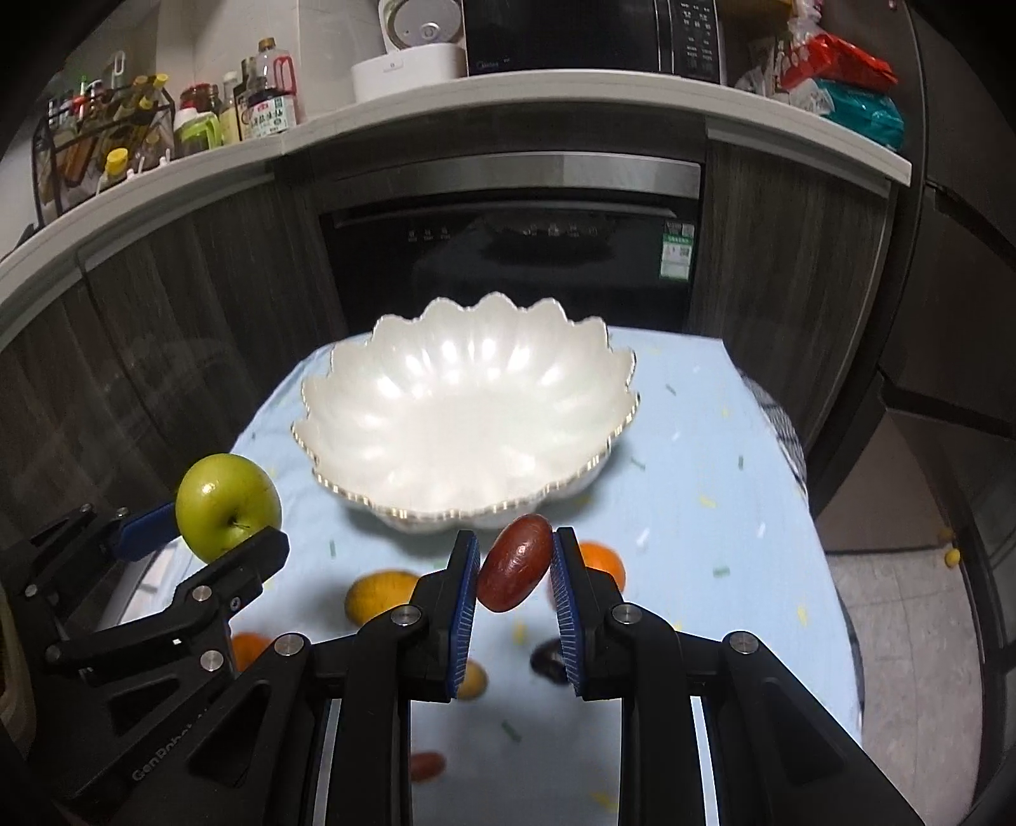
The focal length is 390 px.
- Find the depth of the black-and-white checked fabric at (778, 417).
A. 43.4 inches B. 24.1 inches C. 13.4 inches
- C. 13.4 inches
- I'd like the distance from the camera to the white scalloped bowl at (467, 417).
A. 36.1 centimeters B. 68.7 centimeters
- A. 36.1 centimeters
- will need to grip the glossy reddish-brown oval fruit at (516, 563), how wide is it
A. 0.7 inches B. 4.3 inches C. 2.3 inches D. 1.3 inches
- A. 0.7 inches
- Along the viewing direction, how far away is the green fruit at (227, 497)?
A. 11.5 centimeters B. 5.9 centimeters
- A. 11.5 centimeters
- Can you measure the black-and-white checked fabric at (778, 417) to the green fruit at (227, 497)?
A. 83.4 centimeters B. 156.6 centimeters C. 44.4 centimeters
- C. 44.4 centimeters
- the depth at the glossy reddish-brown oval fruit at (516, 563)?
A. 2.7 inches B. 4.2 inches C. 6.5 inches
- B. 4.2 inches
